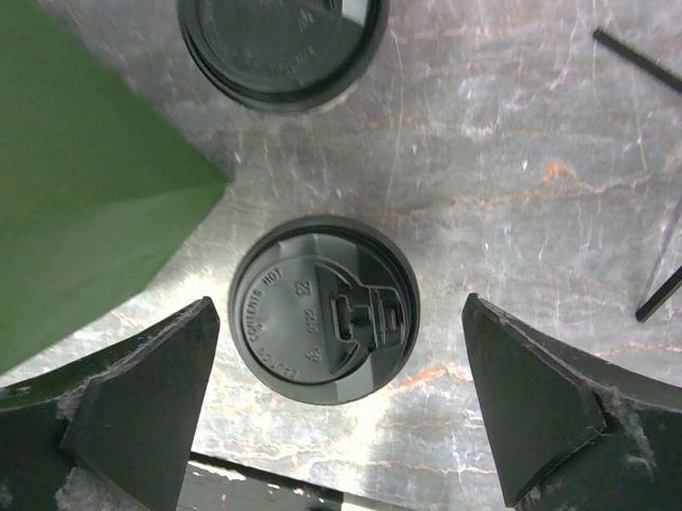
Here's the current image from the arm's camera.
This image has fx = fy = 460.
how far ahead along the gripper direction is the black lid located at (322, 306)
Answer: 3.0 centimeters.
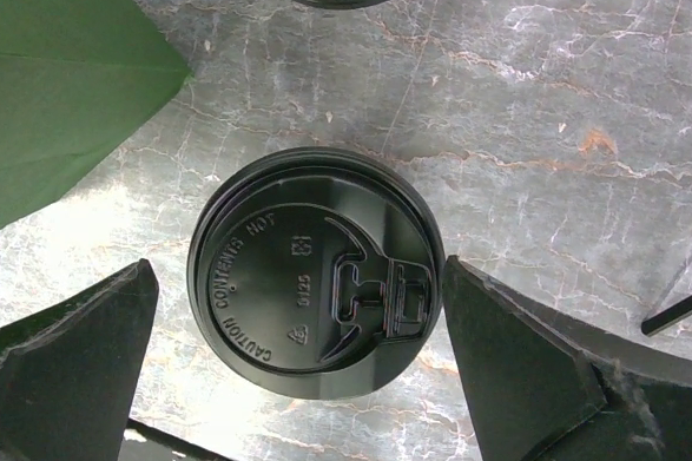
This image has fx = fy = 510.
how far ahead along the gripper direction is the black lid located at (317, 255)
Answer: 1.2 centimeters.
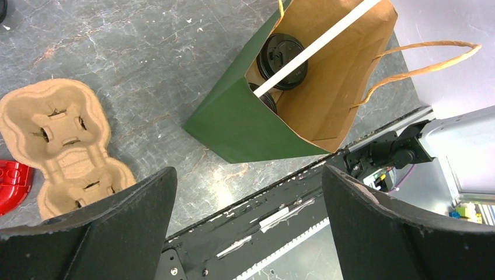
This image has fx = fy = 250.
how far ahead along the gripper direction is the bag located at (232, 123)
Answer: 12.1 centimeters.
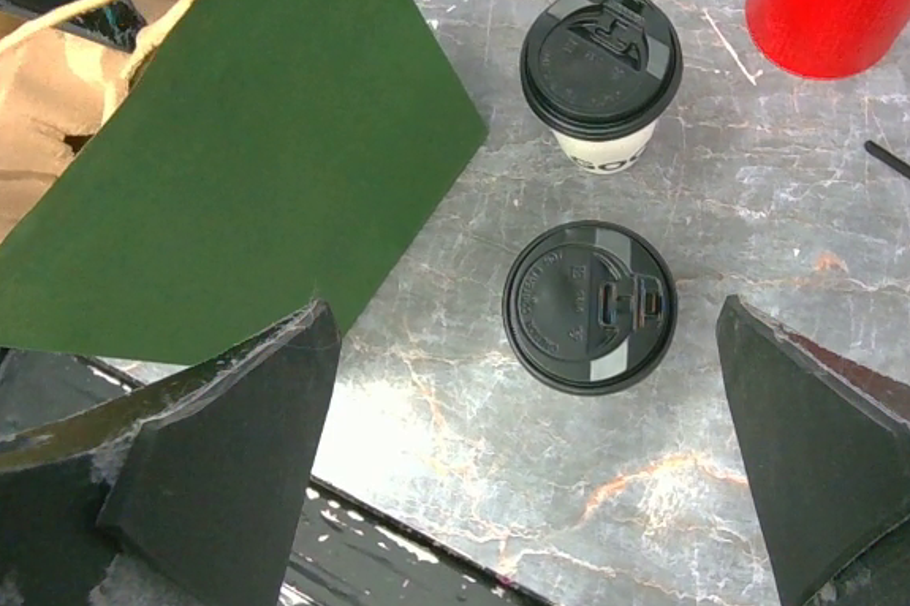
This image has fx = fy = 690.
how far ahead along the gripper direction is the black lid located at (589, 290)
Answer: 11.6 centimeters.
